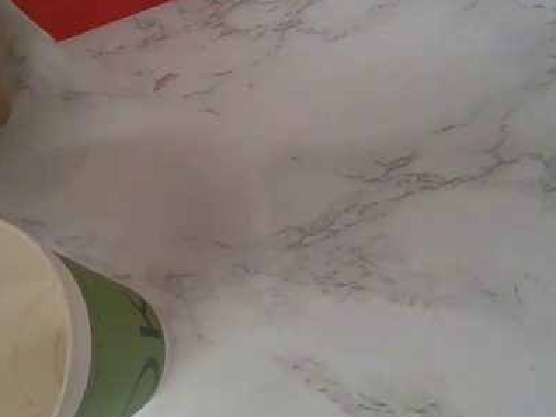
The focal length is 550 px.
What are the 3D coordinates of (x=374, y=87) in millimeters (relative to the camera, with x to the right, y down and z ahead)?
(46, -58, 272)

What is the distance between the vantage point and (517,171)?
24.9 cm

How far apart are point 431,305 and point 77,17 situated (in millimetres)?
236

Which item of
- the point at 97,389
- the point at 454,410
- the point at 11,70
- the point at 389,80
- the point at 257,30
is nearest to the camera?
the point at 97,389

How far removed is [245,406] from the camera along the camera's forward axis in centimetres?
24.7

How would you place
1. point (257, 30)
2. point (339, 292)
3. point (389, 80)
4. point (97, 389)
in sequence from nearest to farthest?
point (97, 389) < point (339, 292) < point (389, 80) < point (257, 30)

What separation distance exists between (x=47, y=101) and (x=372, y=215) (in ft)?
0.635

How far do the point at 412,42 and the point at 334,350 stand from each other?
0.150 m

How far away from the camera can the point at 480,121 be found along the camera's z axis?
25.7cm

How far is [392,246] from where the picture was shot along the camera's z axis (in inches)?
9.90

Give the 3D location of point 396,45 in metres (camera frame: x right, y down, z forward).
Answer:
(0.057, -0.078, 0.275)

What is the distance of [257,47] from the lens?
0.953ft

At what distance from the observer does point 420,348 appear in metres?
0.238

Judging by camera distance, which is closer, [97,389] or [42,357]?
[97,389]

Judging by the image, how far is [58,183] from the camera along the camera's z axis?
0.296 metres

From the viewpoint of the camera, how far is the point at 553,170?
246mm

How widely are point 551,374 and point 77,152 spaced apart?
0.824 feet

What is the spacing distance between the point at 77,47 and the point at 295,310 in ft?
0.643

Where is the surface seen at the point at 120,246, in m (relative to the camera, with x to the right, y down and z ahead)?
(-0.081, 0.020, 0.279)

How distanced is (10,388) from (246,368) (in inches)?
4.12

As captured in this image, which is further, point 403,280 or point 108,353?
point 403,280

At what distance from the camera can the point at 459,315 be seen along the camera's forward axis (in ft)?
0.783

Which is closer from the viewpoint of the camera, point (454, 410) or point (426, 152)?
point (454, 410)
